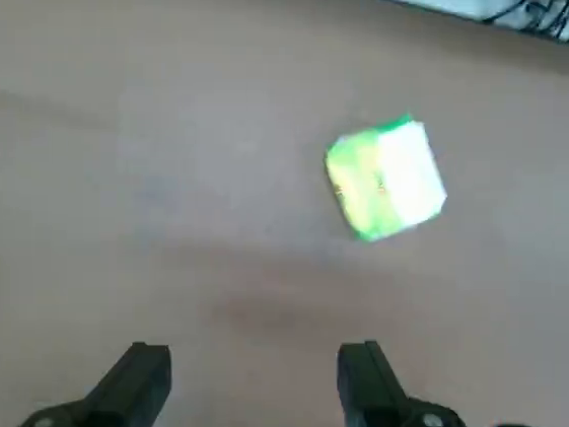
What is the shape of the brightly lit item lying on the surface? roughly rectangular
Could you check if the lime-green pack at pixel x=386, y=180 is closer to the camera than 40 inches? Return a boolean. true
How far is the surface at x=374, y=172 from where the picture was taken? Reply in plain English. The distance between the lens and the surface at x=374, y=172 is 18.1 inches.
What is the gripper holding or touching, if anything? nothing
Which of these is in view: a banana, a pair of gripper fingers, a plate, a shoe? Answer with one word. fingers
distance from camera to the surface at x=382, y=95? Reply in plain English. The scene depth at the surface at x=382, y=95 is 20.6 inches.
